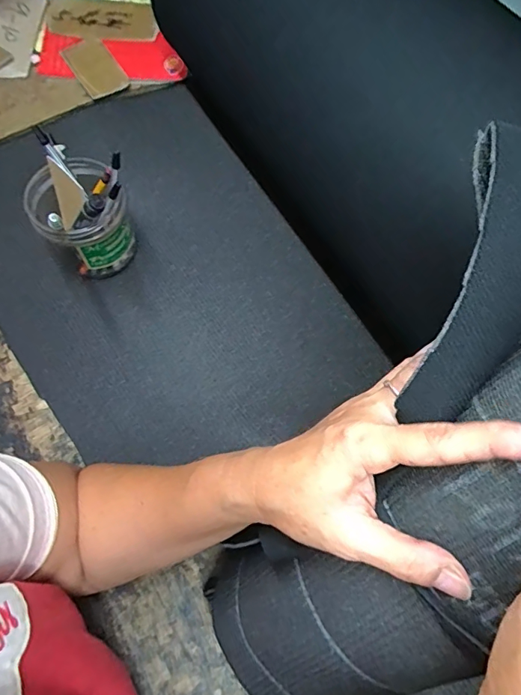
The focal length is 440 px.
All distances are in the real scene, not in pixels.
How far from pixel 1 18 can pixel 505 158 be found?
0.78 m

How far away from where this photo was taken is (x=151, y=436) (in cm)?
43.3

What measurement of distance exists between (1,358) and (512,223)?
0.47m

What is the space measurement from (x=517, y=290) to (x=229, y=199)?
0.42 metres

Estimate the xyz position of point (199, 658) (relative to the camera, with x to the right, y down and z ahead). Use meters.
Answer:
(-0.051, 0.259, 0.369)

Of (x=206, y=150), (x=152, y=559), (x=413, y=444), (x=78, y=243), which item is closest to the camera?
(x=413, y=444)

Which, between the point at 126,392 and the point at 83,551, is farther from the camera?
the point at 126,392

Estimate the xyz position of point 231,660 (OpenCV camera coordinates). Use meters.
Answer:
(-0.020, 0.218, 0.309)

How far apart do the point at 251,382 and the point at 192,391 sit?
6.1cm

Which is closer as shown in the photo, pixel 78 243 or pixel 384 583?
pixel 384 583

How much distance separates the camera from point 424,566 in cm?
19.3

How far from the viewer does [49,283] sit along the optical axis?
48.7 centimetres

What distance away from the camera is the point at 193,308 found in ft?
1.59

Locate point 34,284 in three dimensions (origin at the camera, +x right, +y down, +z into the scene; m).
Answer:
(-0.249, -0.069, 0.487)

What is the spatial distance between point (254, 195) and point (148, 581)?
428 mm

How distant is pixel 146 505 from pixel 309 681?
0.480 feet

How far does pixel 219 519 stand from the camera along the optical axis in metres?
0.26

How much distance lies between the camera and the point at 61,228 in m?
0.41

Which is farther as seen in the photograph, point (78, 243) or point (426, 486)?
point (78, 243)

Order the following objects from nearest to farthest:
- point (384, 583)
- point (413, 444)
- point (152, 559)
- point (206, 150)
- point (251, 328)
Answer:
1. point (413, 444)
2. point (384, 583)
3. point (152, 559)
4. point (251, 328)
5. point (206, 150)

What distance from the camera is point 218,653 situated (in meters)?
0.37

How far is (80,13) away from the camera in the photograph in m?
0.64

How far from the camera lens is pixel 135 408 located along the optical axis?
44.3 centimetres
